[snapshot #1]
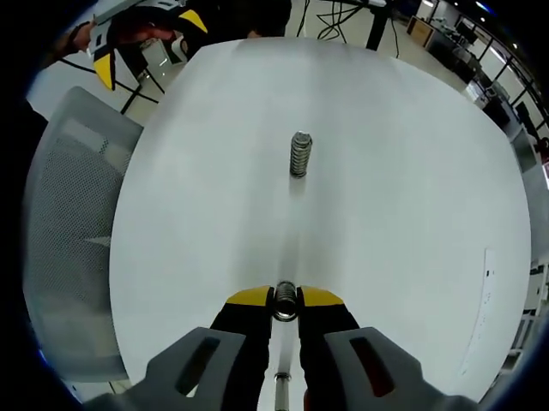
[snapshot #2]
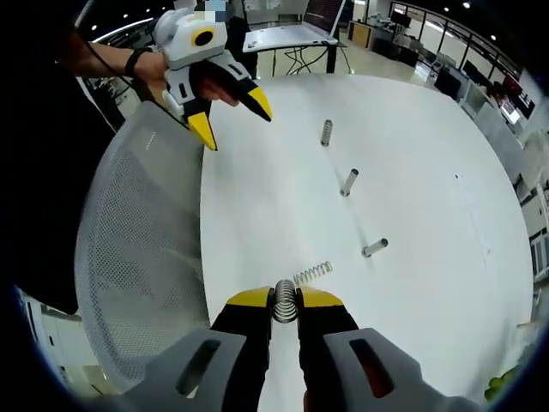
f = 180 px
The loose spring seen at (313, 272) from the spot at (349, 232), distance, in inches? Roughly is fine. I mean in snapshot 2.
3 inches

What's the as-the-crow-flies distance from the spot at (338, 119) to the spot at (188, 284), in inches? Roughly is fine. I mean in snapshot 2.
18 inches

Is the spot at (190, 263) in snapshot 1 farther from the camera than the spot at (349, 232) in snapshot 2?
No

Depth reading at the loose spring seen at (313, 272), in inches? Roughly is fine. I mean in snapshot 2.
9 inches

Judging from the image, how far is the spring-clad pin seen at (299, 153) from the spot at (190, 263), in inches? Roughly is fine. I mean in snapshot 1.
6 inches

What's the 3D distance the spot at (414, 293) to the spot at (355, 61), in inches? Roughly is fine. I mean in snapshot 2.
146 inches

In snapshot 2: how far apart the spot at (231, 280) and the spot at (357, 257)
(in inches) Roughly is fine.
7 inches

